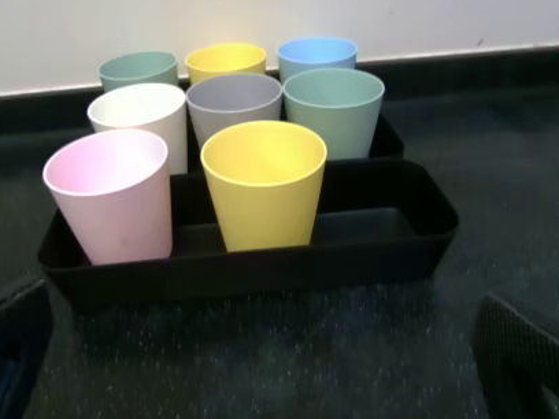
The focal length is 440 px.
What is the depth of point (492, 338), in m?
0.09
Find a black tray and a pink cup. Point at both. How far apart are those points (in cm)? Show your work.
Black tray: pixel (262, 271), depth ≈ 29.5 cm
Pink cup: pixel (113, 195), depth ≈ 26.5 cm
Offset across the image ≈ 10.5 cm
Depth offset = 29.5 − 26.5 = 3.0 cm
Total distance = √(offset across the image² + depth offset²) = √(10.5² + 3.0²) = 10.9 cm
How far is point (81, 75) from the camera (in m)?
0.57
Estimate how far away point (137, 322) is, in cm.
30.0
